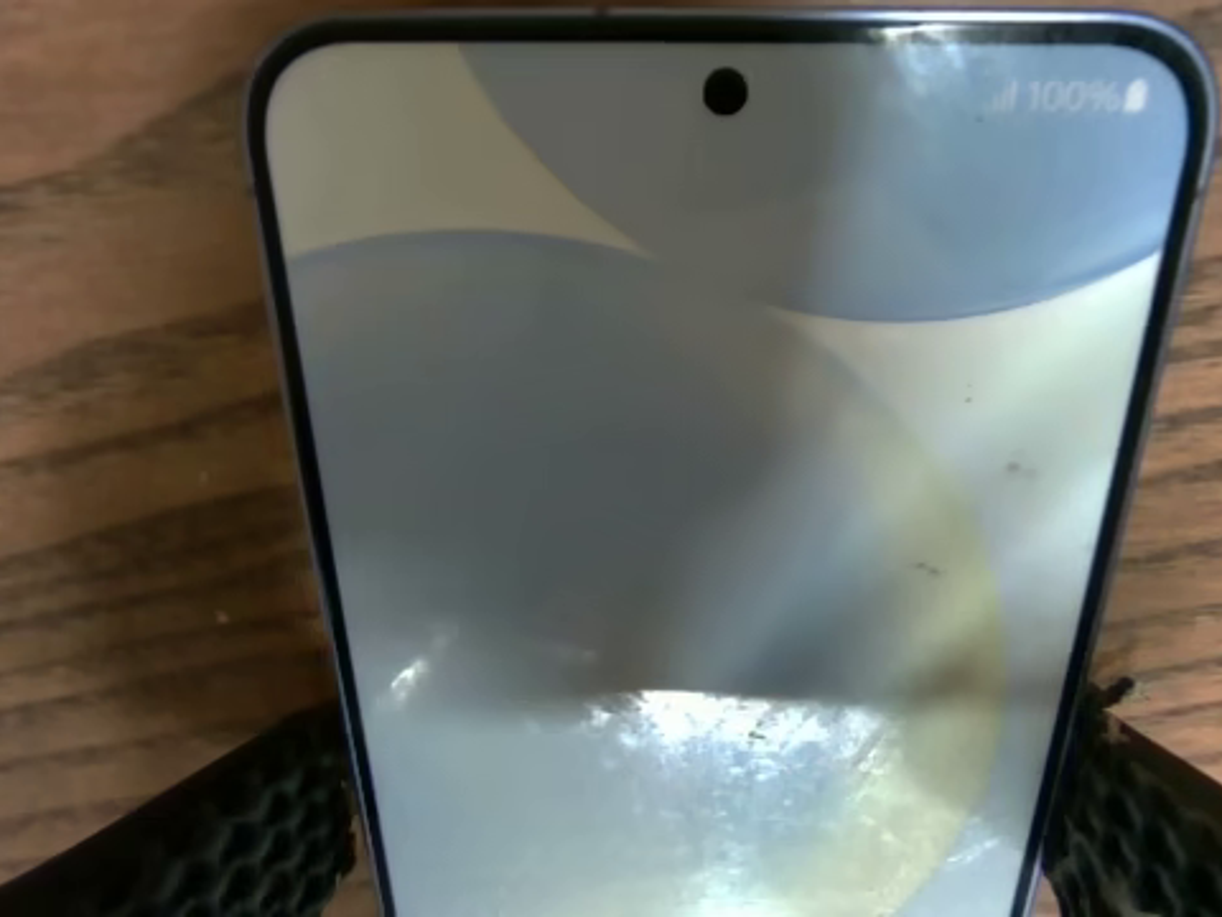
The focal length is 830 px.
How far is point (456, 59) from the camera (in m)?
0.06
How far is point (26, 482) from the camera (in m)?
0.08
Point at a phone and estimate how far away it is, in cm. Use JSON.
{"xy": [716, 383], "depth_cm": 7.0}
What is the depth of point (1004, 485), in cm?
7.4
